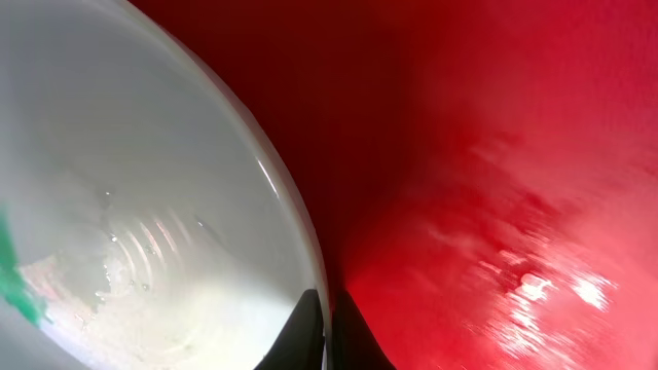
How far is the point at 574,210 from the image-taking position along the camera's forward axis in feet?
0.243

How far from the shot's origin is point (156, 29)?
3.31 inches

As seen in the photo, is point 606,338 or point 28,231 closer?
point 606,338

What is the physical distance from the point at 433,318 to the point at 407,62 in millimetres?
71

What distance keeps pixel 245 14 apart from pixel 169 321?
109mm

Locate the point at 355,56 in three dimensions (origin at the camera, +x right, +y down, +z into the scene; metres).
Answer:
(0.006, -0.028, 0.074)

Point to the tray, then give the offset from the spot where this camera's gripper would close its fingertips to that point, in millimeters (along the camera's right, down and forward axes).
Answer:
(494, 154), offset (38, -41, -20)

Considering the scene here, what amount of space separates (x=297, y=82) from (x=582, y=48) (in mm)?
58

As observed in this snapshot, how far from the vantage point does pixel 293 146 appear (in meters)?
0.086

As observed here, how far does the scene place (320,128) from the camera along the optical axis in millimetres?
83

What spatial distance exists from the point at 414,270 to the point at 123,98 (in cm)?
9.4

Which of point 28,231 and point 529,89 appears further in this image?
point 28,231

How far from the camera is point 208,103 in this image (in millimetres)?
87

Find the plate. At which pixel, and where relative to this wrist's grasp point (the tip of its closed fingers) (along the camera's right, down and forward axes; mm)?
(135, 185), offset (-59, -34, 9)

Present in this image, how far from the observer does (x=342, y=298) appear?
0.085 meters

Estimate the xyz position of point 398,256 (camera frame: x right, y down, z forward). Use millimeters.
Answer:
(20, 20, 91)

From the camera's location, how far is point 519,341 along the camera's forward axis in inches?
3.56

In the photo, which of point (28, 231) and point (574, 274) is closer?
point (574, 274)

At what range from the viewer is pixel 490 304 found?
0.089 metres
